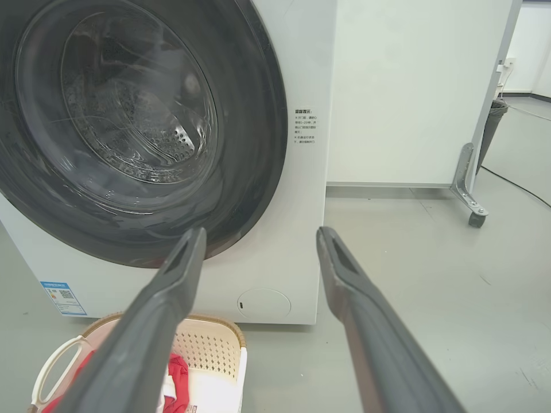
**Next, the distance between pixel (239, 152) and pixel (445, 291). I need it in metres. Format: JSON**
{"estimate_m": 0.644}

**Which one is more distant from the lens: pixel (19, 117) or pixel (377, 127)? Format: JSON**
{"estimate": "pixel (377, 127)"}

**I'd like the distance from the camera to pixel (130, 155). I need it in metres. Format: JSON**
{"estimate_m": 0.496}

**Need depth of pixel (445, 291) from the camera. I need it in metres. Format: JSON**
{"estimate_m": 0.708}

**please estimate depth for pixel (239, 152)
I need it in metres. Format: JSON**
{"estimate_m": 0.415}

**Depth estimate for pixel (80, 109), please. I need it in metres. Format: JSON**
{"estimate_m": 0.456}

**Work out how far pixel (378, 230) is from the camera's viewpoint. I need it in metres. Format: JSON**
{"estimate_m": 0.966}

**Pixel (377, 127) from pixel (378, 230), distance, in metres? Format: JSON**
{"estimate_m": 0.352}

